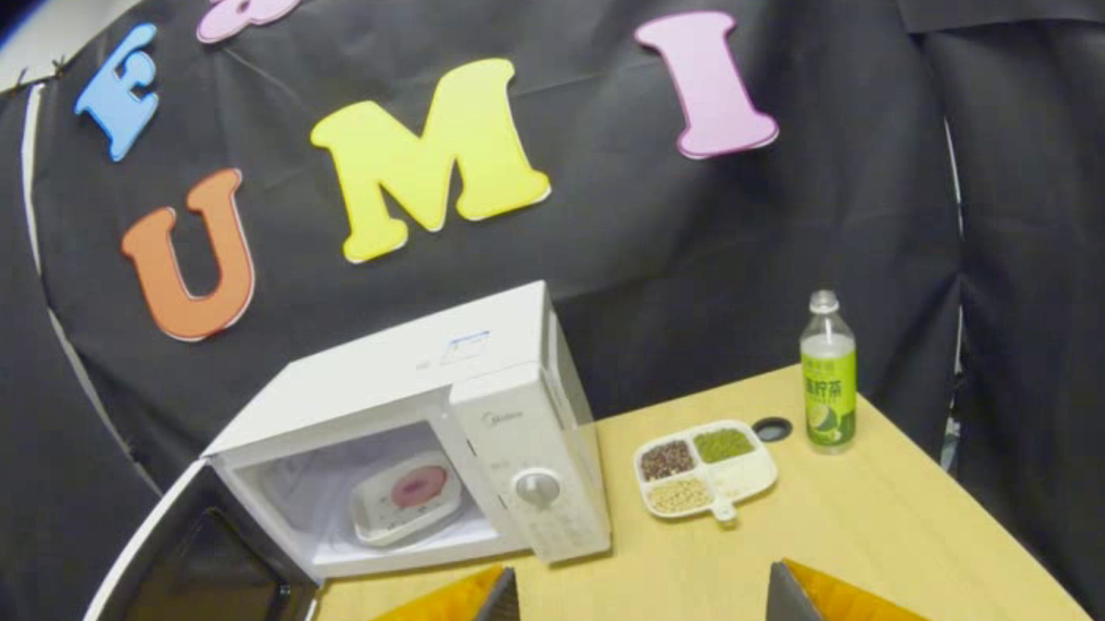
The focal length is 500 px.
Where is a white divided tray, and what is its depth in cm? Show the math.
Position in the image: (699, 490)
Edges: (642, 496), (768, 454)
Size in pixels = sqrt((768 - 642)^2 + (496 - 454)^2) = 133 px
Actual size ≈ 15.9 cm
Depth = focal length * actual size / size in pixels = 500 * 15.9 / 133 = 59.8 cm
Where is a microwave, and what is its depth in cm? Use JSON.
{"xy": [404, 459], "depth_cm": 70.7}
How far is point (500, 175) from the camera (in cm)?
71.6
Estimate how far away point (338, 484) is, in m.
0.66
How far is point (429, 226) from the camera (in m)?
0.73
